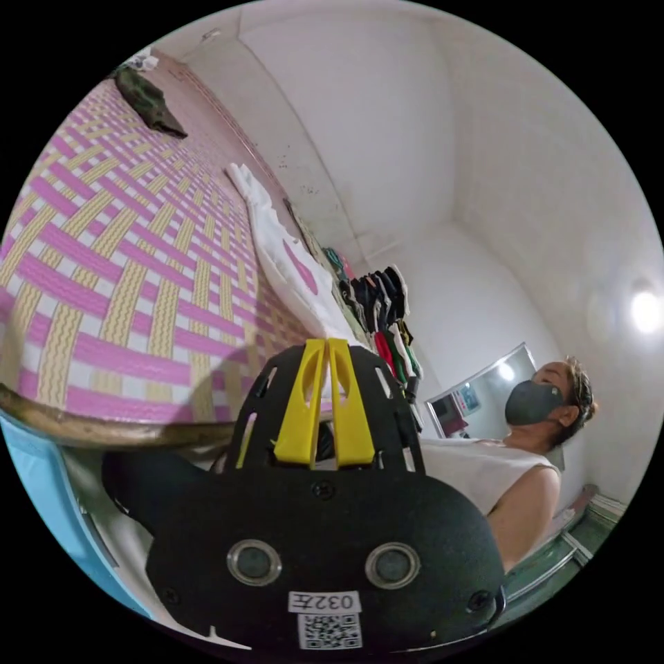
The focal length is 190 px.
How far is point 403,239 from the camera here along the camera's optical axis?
242.7cm

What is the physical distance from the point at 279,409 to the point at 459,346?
234.4 centimetres

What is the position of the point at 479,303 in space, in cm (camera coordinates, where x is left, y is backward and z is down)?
(-175.1, -194.6, -42.6)

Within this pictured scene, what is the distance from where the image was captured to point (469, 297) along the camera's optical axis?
2.00 m

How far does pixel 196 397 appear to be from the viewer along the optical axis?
99mm

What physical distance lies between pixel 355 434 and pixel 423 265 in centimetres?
269.3

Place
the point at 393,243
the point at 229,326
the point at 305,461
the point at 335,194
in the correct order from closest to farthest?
the point at 305,461 → the point at 229,326 → the point at 335,194 → the point at 393,243

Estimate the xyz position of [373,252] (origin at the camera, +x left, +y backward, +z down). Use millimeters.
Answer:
(-541, -2537, -1193)

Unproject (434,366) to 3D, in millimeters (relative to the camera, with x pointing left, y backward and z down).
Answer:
(-1113, -1988, 304)

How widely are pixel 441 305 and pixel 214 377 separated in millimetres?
2444

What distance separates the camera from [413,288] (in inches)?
89.34

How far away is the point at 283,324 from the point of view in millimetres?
268

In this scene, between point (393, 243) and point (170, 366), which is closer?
point (170, 366)

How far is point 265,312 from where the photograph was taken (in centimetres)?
23.8

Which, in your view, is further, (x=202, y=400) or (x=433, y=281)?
(x=433, y=281)

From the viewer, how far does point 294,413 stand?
7.5 cm

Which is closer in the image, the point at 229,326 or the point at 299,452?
the point at 299,452

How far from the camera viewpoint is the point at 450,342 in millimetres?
1979

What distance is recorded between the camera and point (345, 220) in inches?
77.92

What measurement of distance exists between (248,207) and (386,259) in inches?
95.88

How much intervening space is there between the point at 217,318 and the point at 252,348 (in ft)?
0.15

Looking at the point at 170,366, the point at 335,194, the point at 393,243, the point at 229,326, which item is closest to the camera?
the point at 170,366

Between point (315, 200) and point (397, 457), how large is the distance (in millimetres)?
2153
